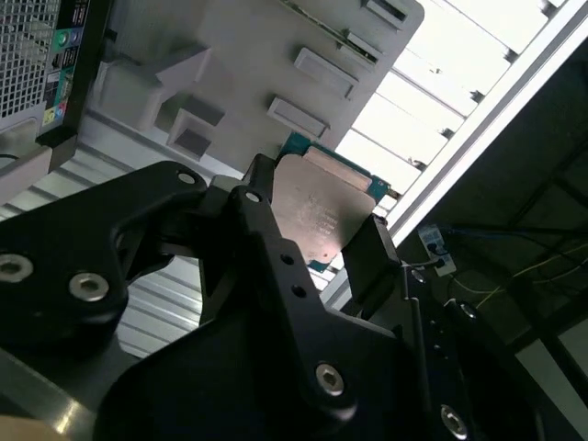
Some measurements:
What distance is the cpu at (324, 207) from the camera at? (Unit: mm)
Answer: roughly 145 millimetres
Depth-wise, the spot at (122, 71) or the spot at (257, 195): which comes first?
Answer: the spot at (257, 195)
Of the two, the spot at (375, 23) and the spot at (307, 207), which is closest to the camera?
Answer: the spot at (307, 207)
